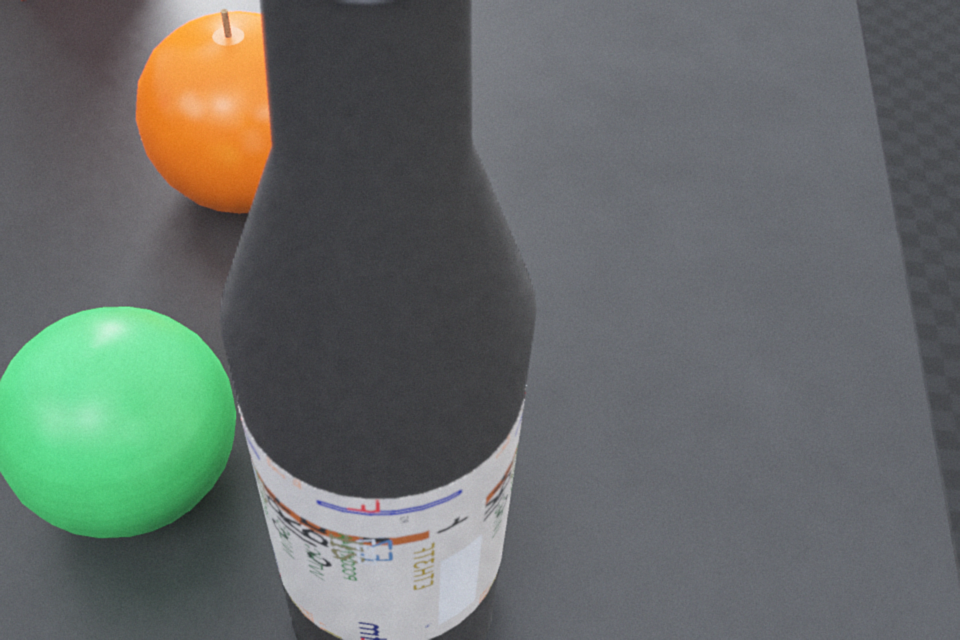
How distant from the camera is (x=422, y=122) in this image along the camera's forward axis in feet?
0.472

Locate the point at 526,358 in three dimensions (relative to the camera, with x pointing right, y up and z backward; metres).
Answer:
(0.009, -0.007, -0.191)

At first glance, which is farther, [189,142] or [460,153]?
[189,142]

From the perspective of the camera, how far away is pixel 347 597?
0.759ft

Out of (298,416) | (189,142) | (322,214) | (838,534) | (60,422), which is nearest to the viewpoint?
(322,214)

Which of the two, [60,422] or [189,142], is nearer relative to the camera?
[60,422]

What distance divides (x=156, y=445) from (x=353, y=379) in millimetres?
122

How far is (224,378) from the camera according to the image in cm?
29.8

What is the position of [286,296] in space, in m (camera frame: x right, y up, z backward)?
(-0.032, 0.004, -0.166)

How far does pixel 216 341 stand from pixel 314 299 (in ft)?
0.675

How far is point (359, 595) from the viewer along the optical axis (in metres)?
0.229

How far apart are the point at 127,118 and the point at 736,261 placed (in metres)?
0.257

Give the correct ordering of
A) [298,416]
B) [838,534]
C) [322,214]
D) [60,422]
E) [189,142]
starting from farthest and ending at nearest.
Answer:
[189,142]
[838,534]
[60,422]
[298,416]
[322,214]

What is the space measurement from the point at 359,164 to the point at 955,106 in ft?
4.927

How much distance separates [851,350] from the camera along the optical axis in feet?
1.211

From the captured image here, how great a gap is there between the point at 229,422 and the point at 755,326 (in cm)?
19.3

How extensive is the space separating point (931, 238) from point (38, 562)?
1214 mm

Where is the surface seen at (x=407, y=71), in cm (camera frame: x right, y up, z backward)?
(-1.0, 3.3, -13.6)

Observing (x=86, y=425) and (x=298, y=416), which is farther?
(x=86, y=425)

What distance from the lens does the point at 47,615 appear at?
0.964ft

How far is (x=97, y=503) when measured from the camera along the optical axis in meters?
0.270

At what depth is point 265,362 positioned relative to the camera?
175mm

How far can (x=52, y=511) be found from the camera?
0.273 m
